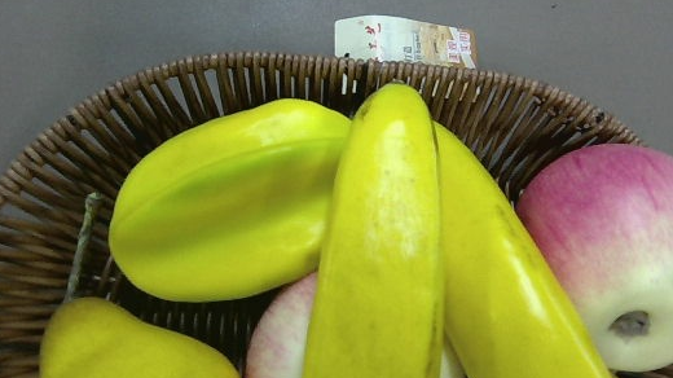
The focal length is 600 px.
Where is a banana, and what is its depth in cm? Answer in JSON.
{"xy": [375, 326], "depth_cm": 16.3}
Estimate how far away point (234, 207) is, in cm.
20.5
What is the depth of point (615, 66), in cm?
31.5
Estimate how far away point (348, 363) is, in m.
0.162
